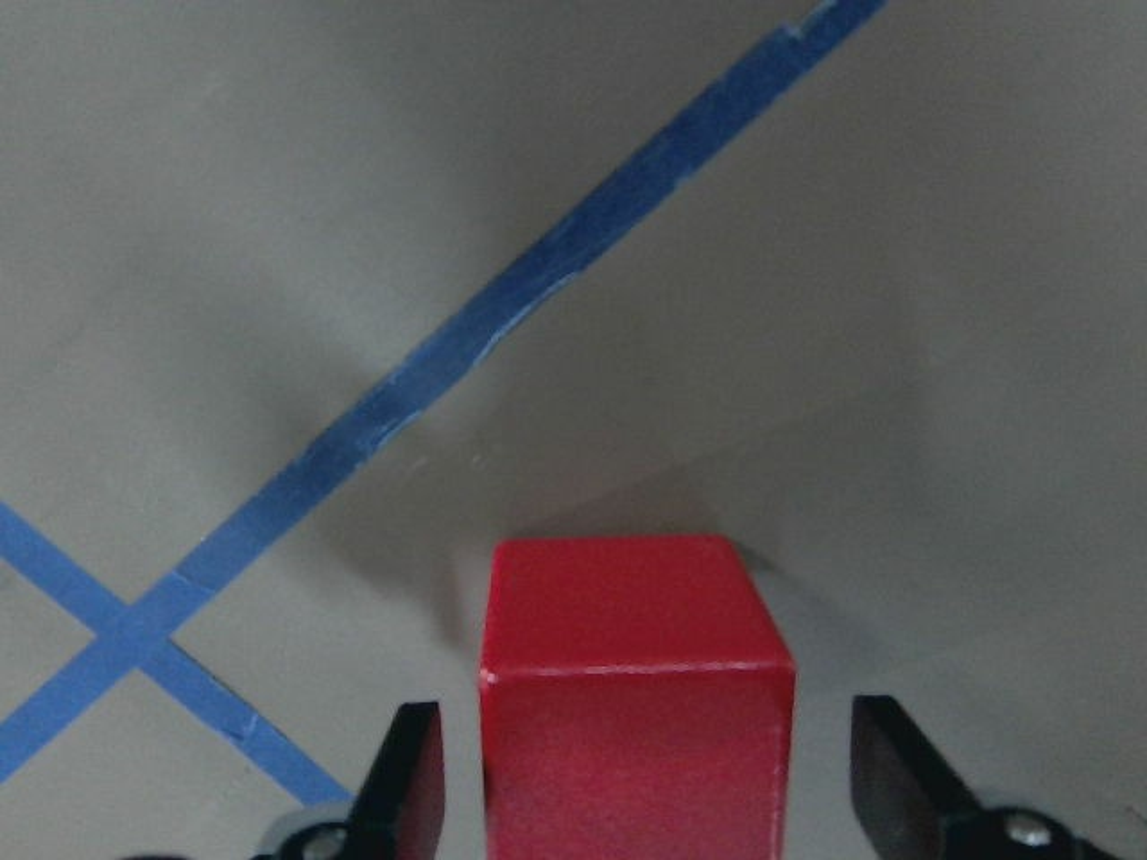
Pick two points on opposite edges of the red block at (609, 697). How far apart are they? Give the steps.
Actual size ≈ 4.9 cm
Opposite edges: (481, 697), (793, 697)
Size in the image = 793 - 481 = 312 px
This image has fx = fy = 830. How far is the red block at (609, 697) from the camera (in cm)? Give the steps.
Distance = focal length * actual size / size in the image = 830 * 4.9 / 312 = 13.0 cm
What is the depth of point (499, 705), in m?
0.127
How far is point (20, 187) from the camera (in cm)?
14.9
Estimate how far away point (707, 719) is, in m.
0.130
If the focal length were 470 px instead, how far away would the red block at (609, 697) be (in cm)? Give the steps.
Distance = focal length * actual size / size in the image = 470 * 4.9 / 312 = 7.4 cm
